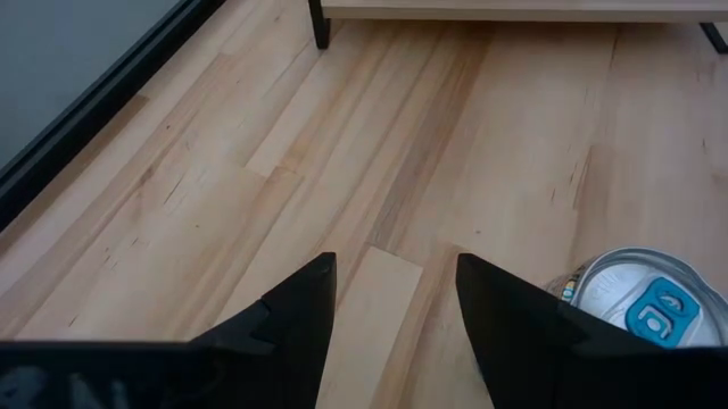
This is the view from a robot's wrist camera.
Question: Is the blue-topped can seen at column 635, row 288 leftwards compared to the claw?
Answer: no

